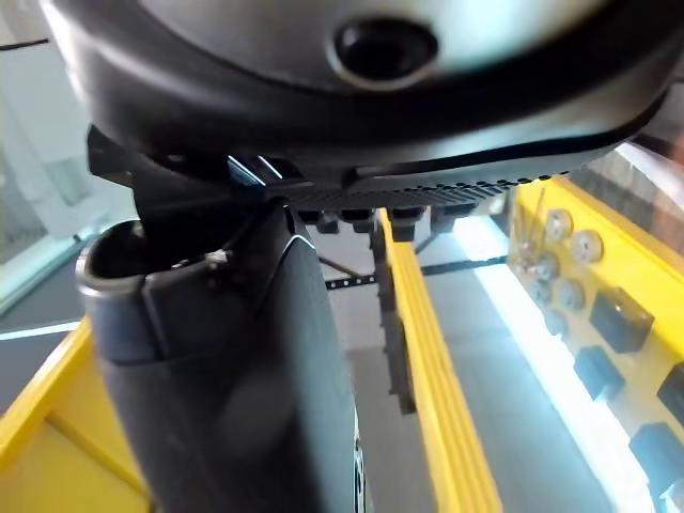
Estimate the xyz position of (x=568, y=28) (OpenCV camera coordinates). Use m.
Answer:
(0.032, -0.034, 0.046)

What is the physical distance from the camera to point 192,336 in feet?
0.162

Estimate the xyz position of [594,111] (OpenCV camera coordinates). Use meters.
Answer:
(0.043, -0.026, 0.056)

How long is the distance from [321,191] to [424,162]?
25 millimetres

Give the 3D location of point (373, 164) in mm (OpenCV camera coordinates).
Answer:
(5, -20, 65)

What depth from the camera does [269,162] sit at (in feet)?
0.219

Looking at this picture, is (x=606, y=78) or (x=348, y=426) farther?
(x=348, y=426)

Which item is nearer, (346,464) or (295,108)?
(295,108)

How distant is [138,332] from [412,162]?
0.188ft

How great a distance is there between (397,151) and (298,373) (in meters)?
0.047

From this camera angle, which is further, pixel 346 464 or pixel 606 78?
pixel 346 464

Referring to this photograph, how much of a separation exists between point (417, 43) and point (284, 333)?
52 millimetres

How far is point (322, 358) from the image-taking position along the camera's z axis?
0.247ft

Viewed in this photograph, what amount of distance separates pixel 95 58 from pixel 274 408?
65 millimetres

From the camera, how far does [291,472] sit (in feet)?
0.209

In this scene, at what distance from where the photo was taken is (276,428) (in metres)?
0.059

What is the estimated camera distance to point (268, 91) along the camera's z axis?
0.171 feet

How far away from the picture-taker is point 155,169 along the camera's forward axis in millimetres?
65

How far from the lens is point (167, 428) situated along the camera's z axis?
0.174 feet

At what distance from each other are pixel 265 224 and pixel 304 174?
14 mm

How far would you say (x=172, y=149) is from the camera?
2.40 inches
